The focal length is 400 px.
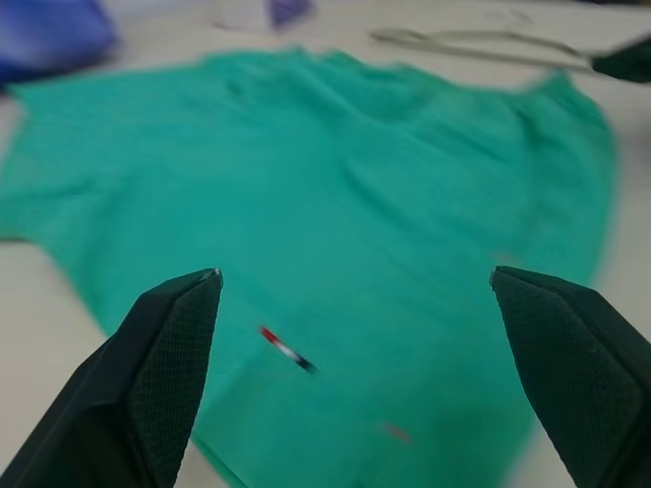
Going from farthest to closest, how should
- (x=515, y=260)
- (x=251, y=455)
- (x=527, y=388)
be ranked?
(x=515, y=260) → (x=251, y=455) → (x=527, y=388)

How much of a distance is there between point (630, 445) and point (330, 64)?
1.260 ft

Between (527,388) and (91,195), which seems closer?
(527,388)

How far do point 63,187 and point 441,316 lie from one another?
0.26 m

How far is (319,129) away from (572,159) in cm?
17.9

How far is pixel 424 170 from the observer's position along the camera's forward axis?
0.850 ft

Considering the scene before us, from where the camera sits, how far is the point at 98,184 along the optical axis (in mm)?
272

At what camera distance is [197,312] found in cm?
8.6

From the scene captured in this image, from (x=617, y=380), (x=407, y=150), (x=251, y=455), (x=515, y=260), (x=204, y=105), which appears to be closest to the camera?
(x=617, y=380)

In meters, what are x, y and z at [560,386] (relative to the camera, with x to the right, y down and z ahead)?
(0.044, 0.026, 0.074)

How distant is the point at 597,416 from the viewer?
0.211 ft

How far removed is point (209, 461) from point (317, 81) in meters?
0.31

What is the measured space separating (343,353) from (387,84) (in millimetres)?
265

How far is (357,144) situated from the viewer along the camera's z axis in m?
0.29

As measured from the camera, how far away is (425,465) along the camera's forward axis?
0.413 ft

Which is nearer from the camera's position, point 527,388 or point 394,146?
point 527,388

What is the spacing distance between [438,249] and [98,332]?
0.585ft

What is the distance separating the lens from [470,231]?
22.1 centimetres

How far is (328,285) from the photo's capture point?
0.20 m

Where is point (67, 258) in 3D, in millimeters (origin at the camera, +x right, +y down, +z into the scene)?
(-142, 7, 217)

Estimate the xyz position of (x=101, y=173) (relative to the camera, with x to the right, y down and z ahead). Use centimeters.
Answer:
(-16.2, -5.2, 28.3)

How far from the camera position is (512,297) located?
0.09m

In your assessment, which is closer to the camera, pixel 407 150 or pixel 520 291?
pixel 520 291
